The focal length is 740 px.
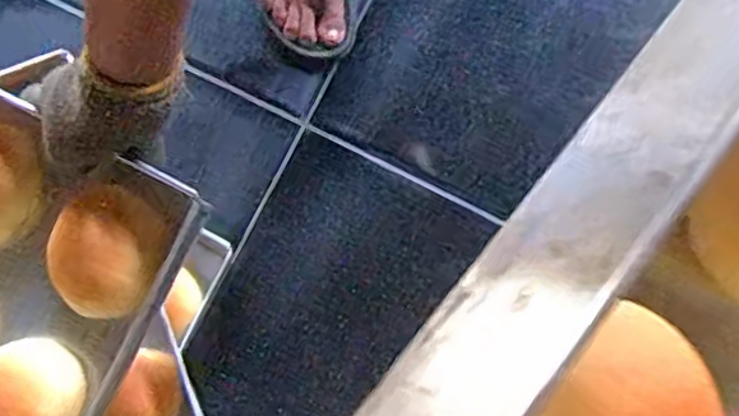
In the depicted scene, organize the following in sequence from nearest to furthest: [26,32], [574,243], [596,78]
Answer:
[574,243] → [26,32] → [596,78]

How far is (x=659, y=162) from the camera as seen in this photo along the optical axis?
0.795 feet

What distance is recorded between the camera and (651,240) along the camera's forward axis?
0.218 metres

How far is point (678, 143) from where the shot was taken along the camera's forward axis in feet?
0.794

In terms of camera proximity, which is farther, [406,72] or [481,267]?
[406,72]

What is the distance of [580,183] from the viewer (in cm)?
26.6

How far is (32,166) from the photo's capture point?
0.580 m

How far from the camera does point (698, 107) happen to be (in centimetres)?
24.7

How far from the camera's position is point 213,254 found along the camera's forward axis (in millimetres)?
761

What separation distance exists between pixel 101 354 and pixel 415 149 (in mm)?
458

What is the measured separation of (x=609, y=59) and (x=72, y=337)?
0.703 m

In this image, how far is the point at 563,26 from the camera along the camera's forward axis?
95.7cm

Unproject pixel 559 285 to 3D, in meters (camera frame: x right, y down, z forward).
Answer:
(0.055, 0.022, 0.232)

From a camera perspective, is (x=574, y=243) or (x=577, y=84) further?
(x=577, y=84)

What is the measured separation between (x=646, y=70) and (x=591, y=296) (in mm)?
105

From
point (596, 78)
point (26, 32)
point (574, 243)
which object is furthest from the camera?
point (596, 78)

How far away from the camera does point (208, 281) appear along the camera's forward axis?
759 millimetres

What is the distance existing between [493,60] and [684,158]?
722 millimetres

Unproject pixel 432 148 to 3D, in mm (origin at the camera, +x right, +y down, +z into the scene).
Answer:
(73, -72, 910)

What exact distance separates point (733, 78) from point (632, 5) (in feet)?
2.566

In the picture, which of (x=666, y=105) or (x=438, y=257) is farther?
(x=438, y=257)

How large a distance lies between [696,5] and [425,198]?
0.632m

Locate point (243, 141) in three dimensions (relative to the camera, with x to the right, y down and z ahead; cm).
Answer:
(-14.4, -7.7, 83.5)
